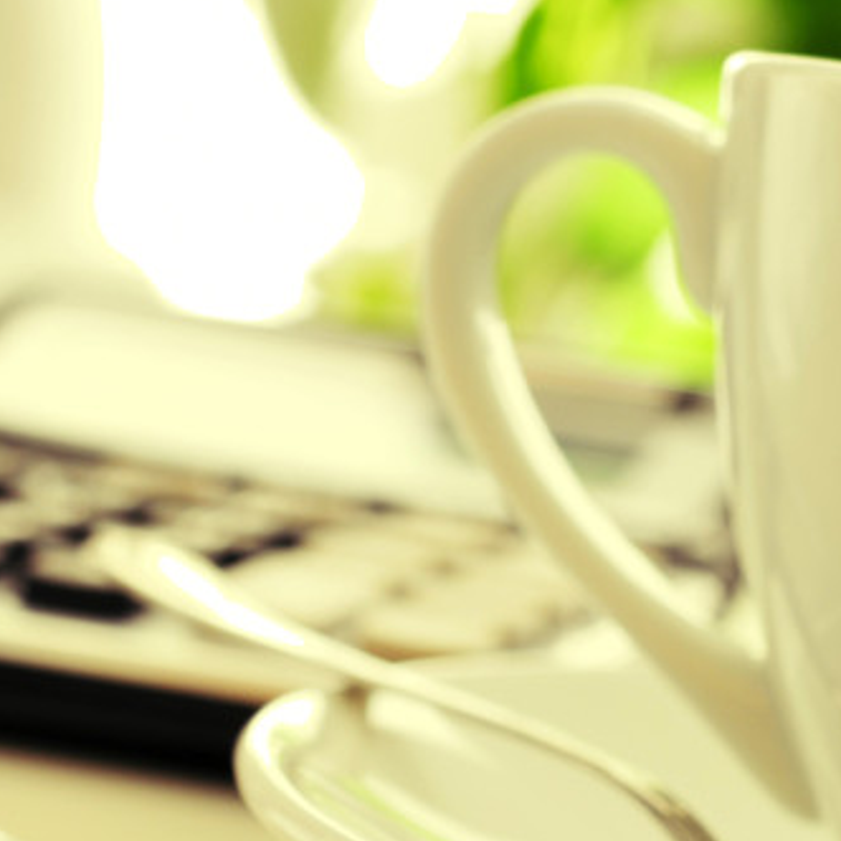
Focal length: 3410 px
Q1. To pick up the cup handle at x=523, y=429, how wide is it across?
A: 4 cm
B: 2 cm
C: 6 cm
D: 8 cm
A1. B

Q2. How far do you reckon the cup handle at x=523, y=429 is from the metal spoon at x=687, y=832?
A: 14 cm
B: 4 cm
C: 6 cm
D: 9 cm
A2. B

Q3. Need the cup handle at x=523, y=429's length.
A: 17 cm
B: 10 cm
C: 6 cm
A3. C

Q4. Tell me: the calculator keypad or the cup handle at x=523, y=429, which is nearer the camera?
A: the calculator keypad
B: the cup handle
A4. B

